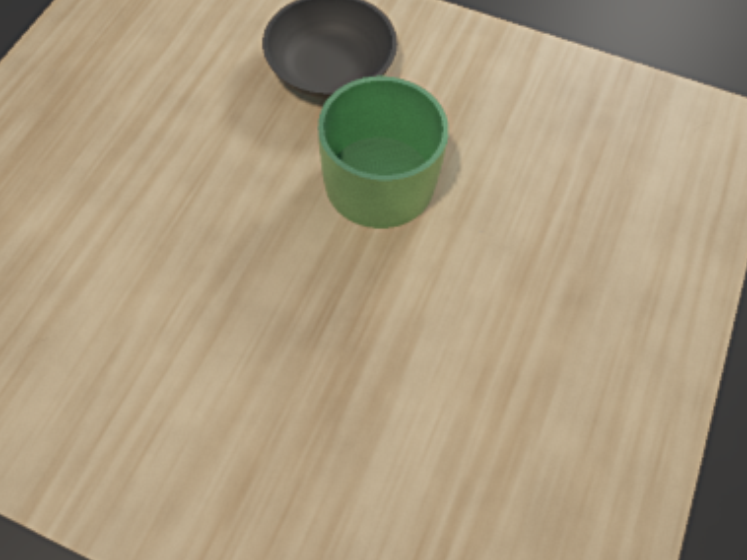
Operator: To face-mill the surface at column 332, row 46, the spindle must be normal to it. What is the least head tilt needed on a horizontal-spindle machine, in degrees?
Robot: 89 degrees
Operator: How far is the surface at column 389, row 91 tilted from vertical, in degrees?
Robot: 2 degrees
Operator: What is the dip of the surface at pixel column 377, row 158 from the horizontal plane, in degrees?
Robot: 0 degrees
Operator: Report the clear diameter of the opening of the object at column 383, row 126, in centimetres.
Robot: 6.1 cm
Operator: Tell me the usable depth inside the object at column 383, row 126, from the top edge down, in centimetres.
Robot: 4.6 cm
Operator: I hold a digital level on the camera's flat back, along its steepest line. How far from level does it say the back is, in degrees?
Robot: 28 degrees
